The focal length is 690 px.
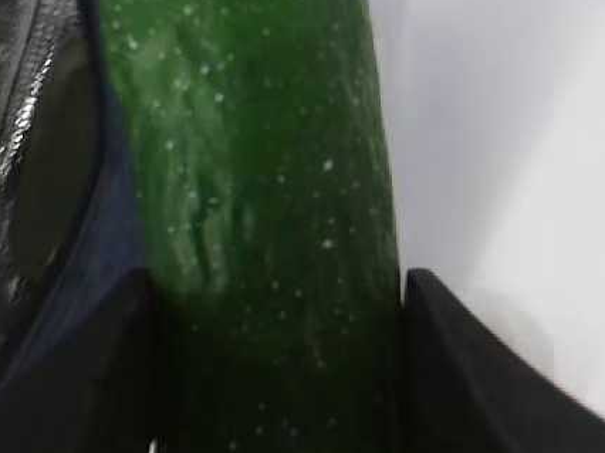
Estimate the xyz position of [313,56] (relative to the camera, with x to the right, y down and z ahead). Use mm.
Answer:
(2, -24, 97)

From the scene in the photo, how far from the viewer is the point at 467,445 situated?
0.277 feet

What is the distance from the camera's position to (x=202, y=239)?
98mm

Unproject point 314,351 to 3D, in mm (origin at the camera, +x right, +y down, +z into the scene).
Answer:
(2, 17, 99)

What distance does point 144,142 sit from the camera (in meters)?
0.10

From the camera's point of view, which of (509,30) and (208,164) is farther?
(509,30)

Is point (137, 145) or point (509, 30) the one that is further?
point (509, 30)

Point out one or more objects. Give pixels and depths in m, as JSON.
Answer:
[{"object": "cucumber", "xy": [254, 141], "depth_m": 0.095}]

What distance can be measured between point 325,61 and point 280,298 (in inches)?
1.34

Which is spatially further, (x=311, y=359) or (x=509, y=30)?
(x=509, y=30)

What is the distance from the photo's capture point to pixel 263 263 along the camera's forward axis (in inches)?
3.81

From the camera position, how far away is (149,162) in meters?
0.10

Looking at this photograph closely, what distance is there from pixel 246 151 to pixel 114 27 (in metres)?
0.03

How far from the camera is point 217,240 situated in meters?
0.10

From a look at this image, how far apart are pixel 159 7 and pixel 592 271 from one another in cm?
30.6

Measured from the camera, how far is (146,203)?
10.3 cm

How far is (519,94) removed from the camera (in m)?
0.36
